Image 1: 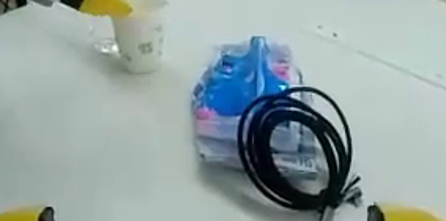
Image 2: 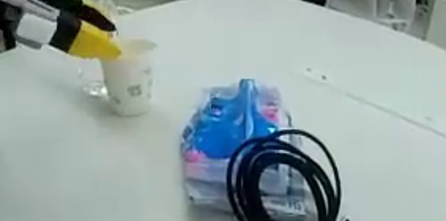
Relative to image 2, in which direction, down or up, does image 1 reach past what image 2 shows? down
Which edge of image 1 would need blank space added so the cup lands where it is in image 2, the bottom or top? top
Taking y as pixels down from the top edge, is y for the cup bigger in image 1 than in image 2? no
